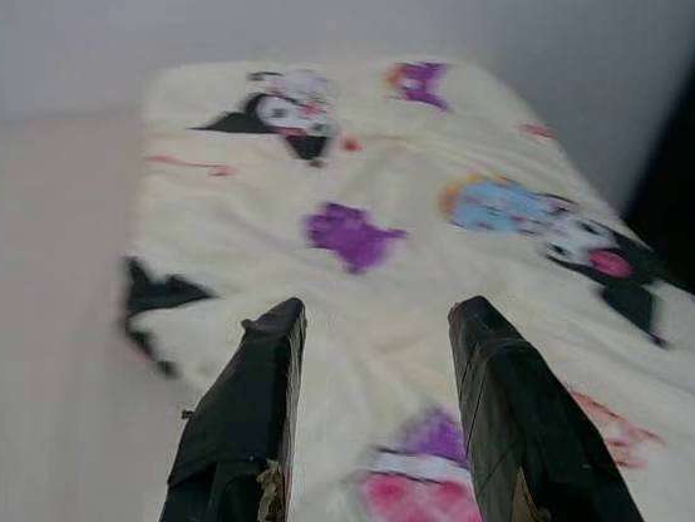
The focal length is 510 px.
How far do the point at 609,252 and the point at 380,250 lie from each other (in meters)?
0.255

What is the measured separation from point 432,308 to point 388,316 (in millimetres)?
46

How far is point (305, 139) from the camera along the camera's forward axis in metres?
0.717

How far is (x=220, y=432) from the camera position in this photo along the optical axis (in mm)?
66

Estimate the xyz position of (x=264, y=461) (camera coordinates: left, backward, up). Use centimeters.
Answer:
(1.0, -6.2, -2.4)

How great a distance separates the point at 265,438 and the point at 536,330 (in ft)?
1.521

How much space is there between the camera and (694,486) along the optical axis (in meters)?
0.384

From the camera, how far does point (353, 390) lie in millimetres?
385

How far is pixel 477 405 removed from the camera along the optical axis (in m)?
0.089

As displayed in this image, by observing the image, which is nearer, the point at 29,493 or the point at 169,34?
the point at 29,493

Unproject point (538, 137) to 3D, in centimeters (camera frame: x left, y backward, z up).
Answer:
(-28.7, -77.6, 18.6)

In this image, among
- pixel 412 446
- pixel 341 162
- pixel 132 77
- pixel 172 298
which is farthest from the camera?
pixel 132 77

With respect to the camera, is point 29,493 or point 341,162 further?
point 341,162

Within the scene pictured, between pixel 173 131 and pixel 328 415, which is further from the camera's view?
pixel 173 131

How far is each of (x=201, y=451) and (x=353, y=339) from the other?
36.3cm

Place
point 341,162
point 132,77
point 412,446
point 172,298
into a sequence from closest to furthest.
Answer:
1. point 412,446
2. point 172,298
3. point 341,162
4. point 132,77

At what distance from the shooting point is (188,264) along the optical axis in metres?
0.512

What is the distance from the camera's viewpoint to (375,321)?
483mm

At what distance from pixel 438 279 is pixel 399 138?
290 millimetres

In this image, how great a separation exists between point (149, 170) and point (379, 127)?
13.15 inches

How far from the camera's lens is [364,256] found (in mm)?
548

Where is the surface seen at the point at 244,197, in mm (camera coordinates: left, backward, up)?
(124, -605, 75)

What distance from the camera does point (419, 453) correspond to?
0.350 meters
